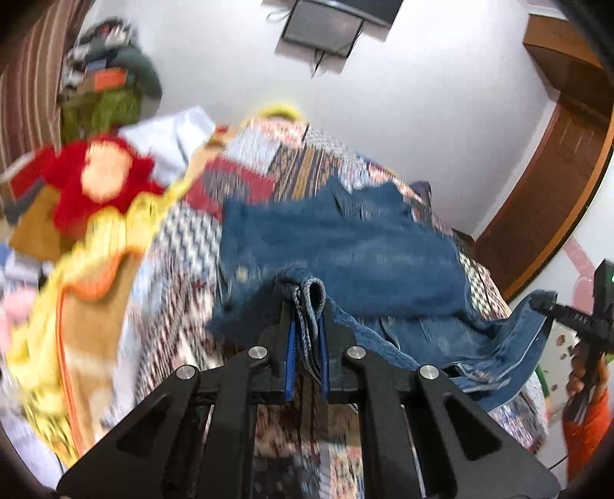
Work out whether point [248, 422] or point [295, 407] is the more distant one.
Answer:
point [295, 407]
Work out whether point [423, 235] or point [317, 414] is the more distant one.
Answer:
point [423, 235]
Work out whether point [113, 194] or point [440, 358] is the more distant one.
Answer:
point [113, 194]
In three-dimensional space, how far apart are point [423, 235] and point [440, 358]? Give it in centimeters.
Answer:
25.9 centimeters
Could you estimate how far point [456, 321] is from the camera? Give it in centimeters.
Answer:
35.3 centimeters
